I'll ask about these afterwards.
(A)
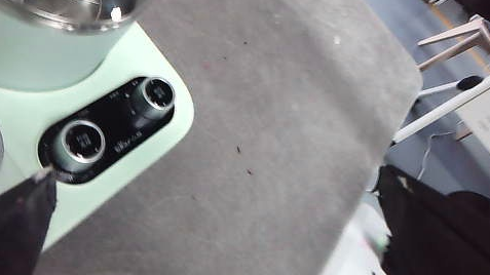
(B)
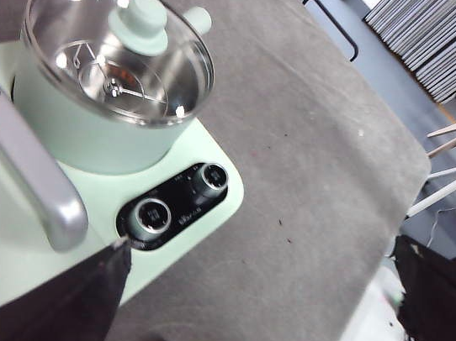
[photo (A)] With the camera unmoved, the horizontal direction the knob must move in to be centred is right.
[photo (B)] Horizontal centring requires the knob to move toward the right.
